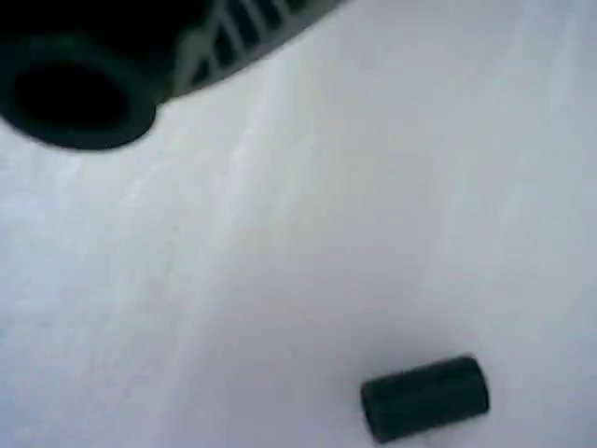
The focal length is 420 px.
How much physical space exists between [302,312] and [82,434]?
0.157m

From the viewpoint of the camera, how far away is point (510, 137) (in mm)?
282

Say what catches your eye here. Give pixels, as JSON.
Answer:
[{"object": "black sleeve", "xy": [76, 93]}, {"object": "sheet", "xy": [308, 243]}]

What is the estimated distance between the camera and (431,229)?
276 mm

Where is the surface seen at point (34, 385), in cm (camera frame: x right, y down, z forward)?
(-17.4, 10.3, 26.7)

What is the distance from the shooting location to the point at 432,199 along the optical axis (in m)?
0.278

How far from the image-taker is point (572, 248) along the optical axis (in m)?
0.275

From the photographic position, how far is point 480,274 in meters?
0.274

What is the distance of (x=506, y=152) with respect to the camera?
0.923 ft

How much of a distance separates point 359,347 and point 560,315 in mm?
131

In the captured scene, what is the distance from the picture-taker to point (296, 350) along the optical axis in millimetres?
269

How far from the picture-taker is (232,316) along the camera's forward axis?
0.889ft

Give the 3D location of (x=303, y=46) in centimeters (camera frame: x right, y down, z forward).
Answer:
(-0.3, -12.2, 28.8)

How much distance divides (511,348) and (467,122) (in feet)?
0.491
